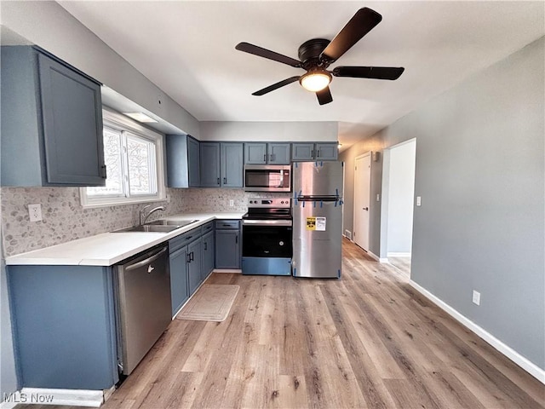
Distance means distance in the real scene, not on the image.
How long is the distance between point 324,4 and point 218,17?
0.66 m

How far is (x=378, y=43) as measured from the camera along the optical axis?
1.73 metres

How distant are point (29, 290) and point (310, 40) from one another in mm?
2482

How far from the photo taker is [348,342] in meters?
1.99

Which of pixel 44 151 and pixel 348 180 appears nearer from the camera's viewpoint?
pixel 44 151

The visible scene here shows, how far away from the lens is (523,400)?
144 cm

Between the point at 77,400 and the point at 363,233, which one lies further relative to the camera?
the point at 363,233

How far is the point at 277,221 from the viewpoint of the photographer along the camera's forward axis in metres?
3.36

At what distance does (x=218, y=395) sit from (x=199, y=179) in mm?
3000

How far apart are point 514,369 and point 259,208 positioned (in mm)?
3176

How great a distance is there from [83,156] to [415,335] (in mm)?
3053

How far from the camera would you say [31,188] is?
4.91 feet

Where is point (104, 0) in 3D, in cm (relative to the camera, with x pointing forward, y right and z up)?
(133, -99, 120)

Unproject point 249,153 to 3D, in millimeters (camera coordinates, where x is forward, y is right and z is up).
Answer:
(3834, -395, 855)

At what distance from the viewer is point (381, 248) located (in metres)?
4.12

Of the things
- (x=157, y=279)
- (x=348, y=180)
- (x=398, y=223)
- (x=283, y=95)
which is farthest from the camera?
(x=348, y=180)

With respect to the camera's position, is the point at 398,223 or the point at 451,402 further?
the point at 398,223

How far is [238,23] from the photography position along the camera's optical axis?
4.98ft

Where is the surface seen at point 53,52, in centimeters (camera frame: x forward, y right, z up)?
(134, -129, 89)

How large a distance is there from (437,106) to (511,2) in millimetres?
1429

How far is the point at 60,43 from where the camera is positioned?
1380 mm

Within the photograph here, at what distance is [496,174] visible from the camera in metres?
1.95

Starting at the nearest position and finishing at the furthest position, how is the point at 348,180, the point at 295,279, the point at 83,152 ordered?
the point at 83,152 → the point at 295,279 → the point at 348,180
